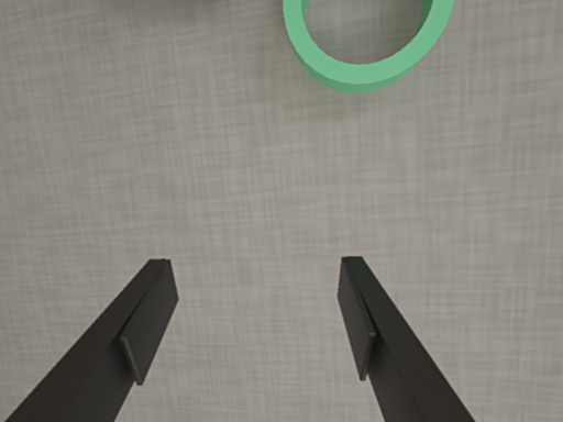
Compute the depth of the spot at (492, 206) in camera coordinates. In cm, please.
19.3 centimeters
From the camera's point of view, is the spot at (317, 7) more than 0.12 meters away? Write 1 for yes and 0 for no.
1
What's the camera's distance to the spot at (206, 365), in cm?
25.3 centimeters
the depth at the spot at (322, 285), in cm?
22.3 centimeters
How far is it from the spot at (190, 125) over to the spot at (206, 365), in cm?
20.9 centimeters
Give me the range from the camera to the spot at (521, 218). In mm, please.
192 millimeters
